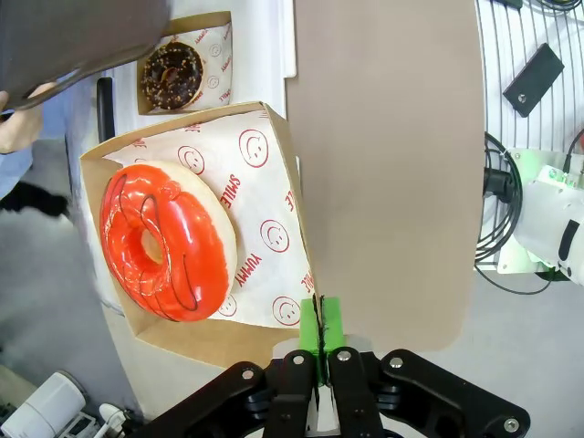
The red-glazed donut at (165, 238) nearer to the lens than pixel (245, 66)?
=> yes
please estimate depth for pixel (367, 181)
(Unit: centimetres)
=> 41.7
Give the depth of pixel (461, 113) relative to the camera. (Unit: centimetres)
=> 36.9
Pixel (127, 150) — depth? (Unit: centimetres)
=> 17.4
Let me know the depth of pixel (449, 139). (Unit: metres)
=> 0.381
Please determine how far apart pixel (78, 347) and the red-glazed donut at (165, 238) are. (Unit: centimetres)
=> 253.3
